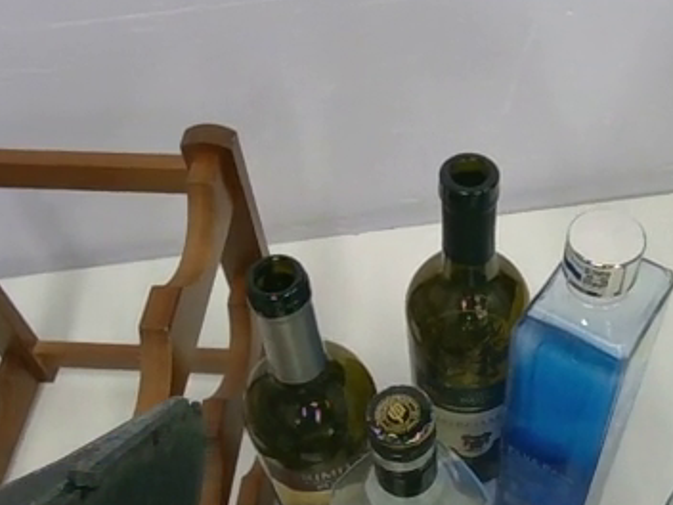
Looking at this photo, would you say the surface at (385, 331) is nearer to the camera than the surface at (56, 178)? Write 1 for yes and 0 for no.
0
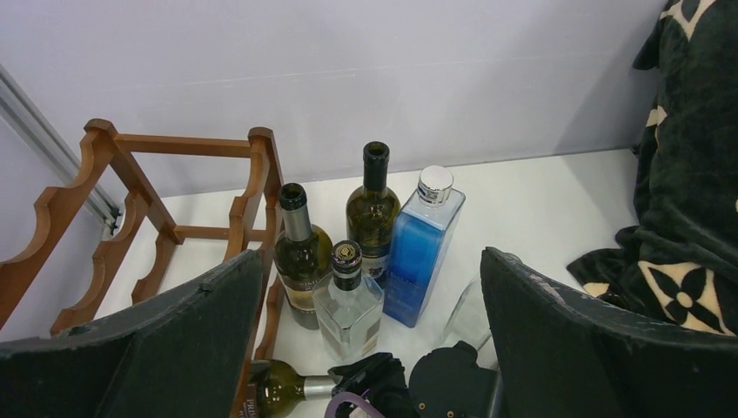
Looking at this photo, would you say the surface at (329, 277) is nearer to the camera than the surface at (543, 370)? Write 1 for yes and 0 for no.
0
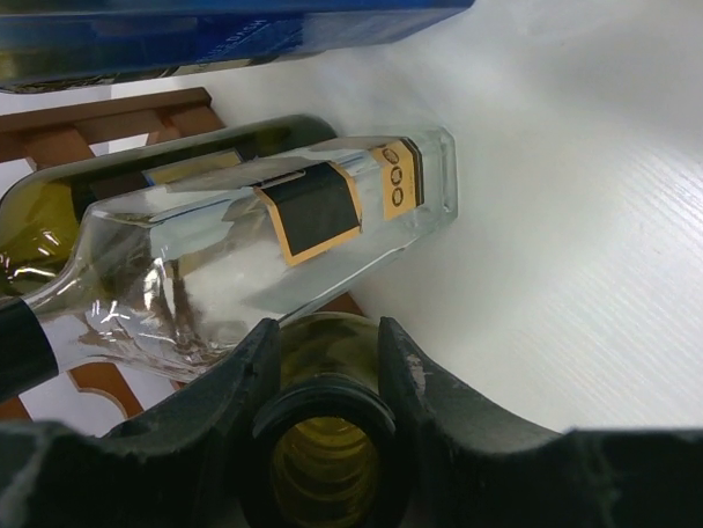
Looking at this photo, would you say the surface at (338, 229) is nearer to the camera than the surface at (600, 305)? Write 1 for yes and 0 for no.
1
